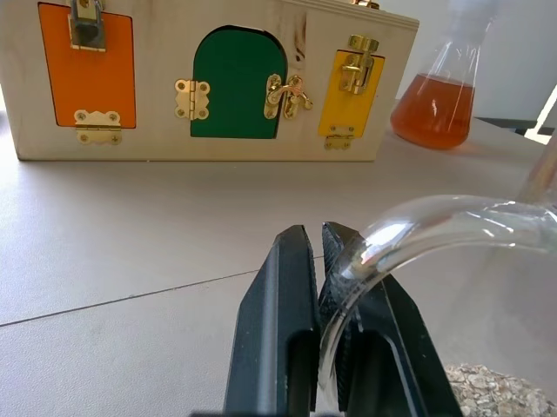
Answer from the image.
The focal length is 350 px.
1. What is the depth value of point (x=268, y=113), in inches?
The depth is 10.2 inches.
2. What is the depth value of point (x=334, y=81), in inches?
It's about 10.4 inches away.
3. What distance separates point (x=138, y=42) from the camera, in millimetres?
Somewhere near 202 millimetres.
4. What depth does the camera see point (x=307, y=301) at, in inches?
2.5 inches from the camera.
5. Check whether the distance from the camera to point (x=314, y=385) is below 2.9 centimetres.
No
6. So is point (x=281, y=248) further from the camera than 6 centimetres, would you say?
Yes
